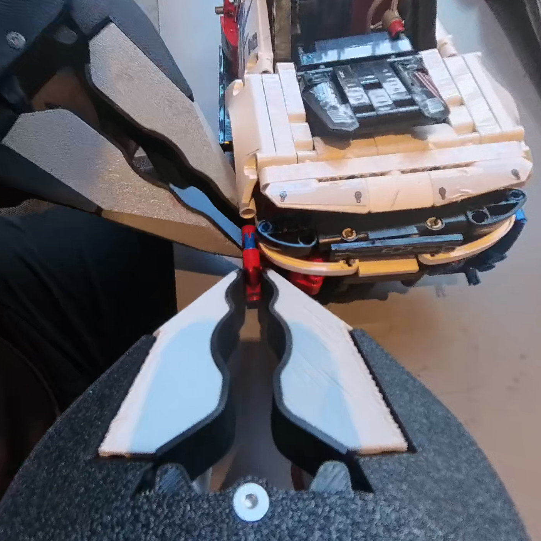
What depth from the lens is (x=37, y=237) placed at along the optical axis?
29.4 centimetres

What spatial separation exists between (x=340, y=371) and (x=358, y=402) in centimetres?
1.1

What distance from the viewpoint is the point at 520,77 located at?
0.264 meters

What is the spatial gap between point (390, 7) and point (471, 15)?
0.642ft

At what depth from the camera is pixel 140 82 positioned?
5.21 inches

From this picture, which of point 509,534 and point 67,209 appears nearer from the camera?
point 509,534

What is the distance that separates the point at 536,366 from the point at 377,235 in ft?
0.386

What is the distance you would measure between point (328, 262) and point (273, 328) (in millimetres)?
42

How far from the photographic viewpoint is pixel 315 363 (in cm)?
8.3

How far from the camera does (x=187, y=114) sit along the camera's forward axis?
138mm

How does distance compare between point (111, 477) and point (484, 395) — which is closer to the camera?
point (111, 477)

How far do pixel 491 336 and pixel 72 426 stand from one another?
19.2cm

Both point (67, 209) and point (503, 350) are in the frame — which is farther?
point (67, 209)

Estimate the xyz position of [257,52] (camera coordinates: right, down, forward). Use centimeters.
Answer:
(-0.7, -10.1, 16.0)

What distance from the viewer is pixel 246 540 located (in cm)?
4.3

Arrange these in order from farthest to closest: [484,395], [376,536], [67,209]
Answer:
[67,209] > [484,395] > [376,536]

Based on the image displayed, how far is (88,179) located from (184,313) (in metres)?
0.070

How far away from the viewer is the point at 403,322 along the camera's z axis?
17.1cm

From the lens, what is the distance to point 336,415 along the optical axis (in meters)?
0.068

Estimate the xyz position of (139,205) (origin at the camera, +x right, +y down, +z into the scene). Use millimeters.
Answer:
(-54, -26, 129)

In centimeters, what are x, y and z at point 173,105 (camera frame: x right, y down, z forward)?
(-4.1, -6.7, 13.6)

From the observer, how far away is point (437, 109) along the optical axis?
5.09 inches

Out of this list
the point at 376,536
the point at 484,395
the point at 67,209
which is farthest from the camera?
the point at 67,209
